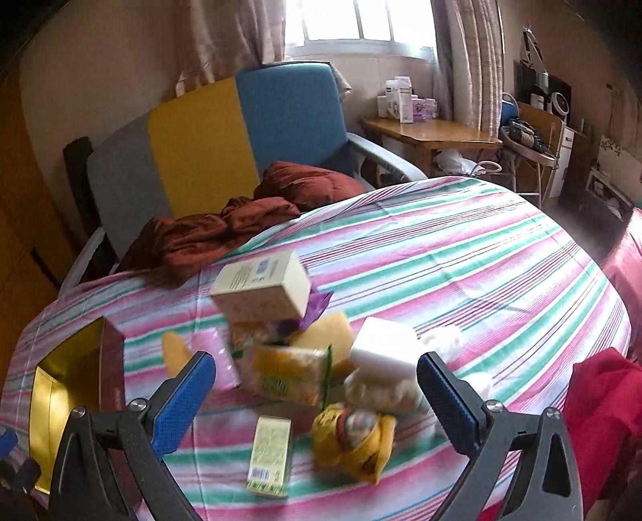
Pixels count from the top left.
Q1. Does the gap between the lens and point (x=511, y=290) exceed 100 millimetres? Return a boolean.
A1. True

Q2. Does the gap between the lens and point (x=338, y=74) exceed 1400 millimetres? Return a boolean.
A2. False

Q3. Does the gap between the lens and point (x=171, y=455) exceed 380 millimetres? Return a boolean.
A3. False

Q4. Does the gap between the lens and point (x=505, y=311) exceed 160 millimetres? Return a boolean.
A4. True

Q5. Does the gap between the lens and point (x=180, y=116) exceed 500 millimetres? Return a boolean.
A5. True

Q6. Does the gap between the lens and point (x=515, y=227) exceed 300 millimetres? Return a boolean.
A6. True

